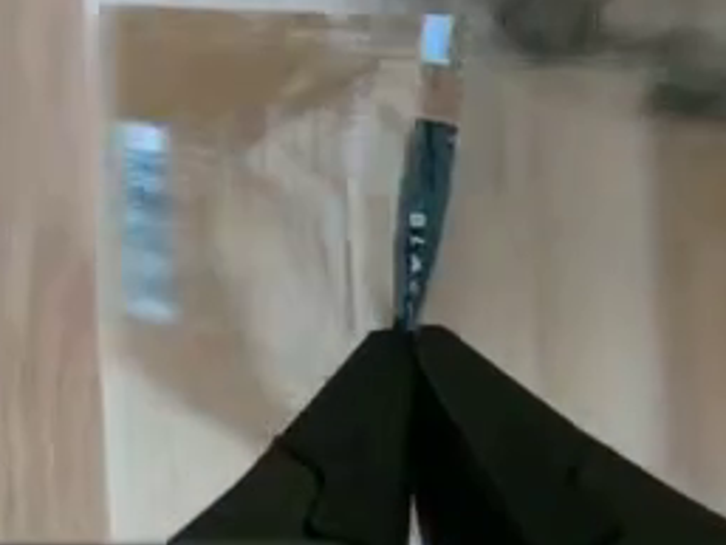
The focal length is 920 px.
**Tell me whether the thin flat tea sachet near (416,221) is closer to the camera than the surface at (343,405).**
no

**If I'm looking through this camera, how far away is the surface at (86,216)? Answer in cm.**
around 15.9 centimeters

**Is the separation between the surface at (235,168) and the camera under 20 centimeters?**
yes

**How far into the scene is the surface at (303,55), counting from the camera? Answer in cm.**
around 14.8 centimeters

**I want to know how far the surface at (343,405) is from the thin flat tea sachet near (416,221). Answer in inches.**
around 2.8 inches

